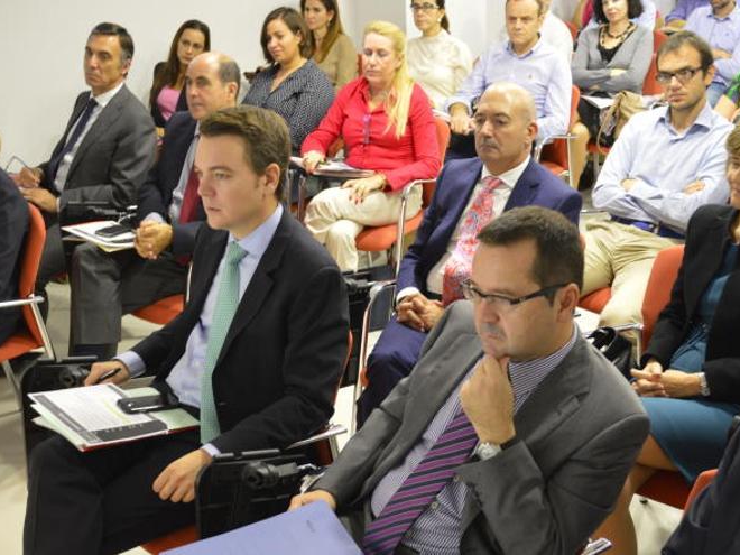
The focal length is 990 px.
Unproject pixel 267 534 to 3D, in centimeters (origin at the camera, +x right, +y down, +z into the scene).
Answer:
(-18, 45, 174)

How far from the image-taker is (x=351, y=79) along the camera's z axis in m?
6.34

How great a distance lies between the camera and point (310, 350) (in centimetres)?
229

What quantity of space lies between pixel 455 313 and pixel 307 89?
3410 millimetres

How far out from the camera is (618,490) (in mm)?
1754

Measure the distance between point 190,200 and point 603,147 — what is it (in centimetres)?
307

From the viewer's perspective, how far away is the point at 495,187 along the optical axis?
11.1ft

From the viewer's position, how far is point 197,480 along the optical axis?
1.96 meters

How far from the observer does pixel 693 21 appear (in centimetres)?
716

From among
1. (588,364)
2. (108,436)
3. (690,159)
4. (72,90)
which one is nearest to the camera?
(588,364)

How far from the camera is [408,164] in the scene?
4.75m

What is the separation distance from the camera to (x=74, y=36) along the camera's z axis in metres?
6.13

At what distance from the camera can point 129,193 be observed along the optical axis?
4385 mm

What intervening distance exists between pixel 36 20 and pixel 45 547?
4.53 meters

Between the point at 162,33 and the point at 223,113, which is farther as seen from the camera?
the point at 162,33

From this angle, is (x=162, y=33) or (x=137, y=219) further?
(x=162, y=33)

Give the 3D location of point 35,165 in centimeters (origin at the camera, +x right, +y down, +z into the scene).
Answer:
(-209, -70, 616)

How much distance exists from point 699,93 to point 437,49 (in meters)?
2.57

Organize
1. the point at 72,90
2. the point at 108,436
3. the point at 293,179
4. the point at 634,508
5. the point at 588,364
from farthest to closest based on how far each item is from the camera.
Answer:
the point at 72,90, the point at 293,179, the point at 634,508, the point at 108,436, the point at 588,364

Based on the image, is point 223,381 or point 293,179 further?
point 293,179

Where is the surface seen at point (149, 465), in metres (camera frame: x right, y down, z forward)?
(-0.52, 0.44, 2.31)

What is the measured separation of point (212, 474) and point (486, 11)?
19.7 ft

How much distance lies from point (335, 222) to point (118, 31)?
1392 mm
